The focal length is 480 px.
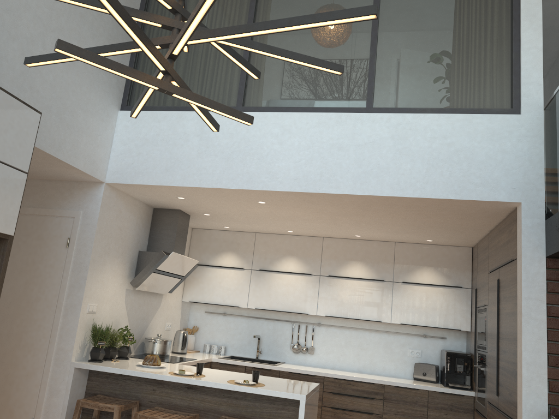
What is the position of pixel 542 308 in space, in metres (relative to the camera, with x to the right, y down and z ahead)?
(1.84, 0.69, 3.38)

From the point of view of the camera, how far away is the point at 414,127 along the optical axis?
388cm

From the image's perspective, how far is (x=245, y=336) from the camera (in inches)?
243

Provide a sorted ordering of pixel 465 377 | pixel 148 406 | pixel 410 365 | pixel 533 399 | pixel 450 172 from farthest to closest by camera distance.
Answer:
1. pixel 410 365
2. pixel 465 377
3. pixel 148 406
4. pixel 450 172
5. pixel 533 399

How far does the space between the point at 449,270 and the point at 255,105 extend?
299 cm

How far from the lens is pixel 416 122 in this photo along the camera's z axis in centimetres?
388

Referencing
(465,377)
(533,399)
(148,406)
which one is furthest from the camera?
(465,377)

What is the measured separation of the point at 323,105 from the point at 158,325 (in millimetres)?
3160

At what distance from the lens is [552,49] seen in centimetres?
708

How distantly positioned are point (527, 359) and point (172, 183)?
3052mm

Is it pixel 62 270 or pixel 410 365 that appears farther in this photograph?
pixel 410 365

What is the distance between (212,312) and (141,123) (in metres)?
2.86

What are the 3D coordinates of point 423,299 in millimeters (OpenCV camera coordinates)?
(1644, 1032, 5532)

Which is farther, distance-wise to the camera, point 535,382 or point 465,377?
point 465,377

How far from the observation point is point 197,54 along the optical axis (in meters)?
4.52

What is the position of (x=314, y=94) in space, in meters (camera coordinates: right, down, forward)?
(0.30, -0.99, 4.18)

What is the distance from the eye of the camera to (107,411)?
13.4ft

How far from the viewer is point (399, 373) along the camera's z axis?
18.7 feet

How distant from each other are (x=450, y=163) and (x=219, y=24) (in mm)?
2471

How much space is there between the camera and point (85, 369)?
13.0ft

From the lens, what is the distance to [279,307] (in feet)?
19.2

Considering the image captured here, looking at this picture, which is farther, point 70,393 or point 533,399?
point 70,393

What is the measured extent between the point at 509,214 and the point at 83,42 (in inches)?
147
